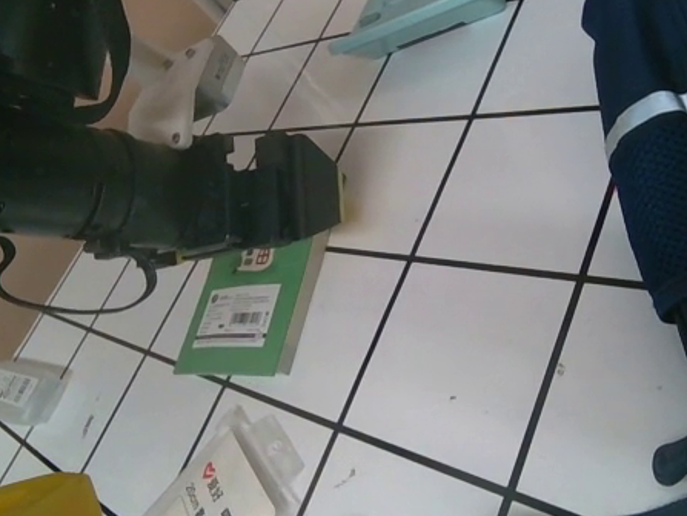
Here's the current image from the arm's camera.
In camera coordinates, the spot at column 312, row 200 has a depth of 33.9 cm.
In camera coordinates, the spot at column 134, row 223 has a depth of 29.9 cm.
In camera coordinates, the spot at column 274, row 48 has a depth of 58.4 cm.
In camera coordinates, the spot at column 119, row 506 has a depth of 38.0 cm.
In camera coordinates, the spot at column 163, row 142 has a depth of 32.5 cm.
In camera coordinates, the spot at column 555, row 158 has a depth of 31.3 cm.
